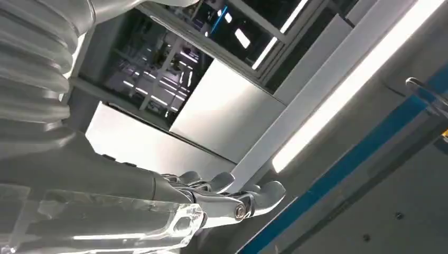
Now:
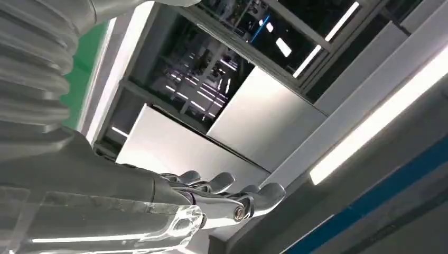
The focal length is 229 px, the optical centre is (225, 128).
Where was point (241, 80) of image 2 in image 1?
[202, 73]
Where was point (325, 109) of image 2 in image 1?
[283, 99]
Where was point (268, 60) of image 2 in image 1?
[227, 53]
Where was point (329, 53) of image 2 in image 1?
[284, 44]
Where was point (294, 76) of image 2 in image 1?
[253, 68]
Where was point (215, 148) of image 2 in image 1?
[179, 144]
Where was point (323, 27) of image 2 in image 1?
[278, 19]
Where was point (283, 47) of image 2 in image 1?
[242, 38]
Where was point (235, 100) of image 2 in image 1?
[197, 94]
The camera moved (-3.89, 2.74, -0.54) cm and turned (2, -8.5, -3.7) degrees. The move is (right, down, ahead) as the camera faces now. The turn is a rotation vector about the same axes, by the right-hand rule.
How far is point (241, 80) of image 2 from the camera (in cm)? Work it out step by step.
Same point in image 1: (202, 73)
Lens distortion: small
With the camera's turn undone = (202, 73) rotated by (-2, 8.5, 3.7) degrees = (239, 81)
Parallax in x = 239 - 241 = -2 px, too small to triangulate
Depth by eye ≈ 332.4 cm
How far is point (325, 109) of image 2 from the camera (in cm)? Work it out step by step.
Same point in image 1: (283, 99)
Lens distortion: small
With the camera's turn undone = (283, 99) rotated by (-2, 8.5, 3.7) degrees = (322, 111)
Parallax in x = 322 - 325 = -3 px, too small to triangulate
Depth by eye ≈ 331.5 cm
